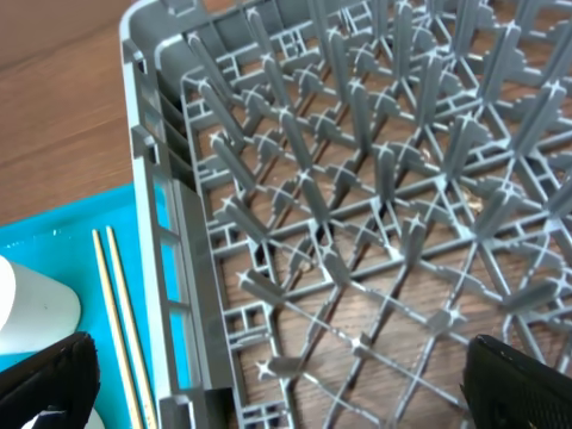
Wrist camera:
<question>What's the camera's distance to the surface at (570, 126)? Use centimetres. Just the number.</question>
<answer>29.2</answer>
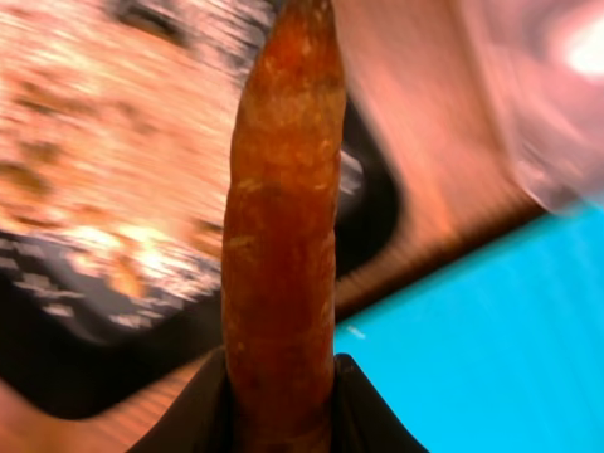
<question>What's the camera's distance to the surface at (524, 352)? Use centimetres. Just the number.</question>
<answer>24.3</answer>
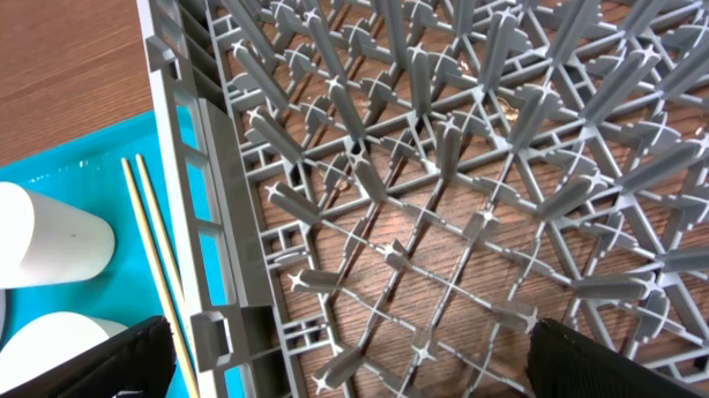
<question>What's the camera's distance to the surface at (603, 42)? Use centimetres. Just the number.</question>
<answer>27.1</answer>
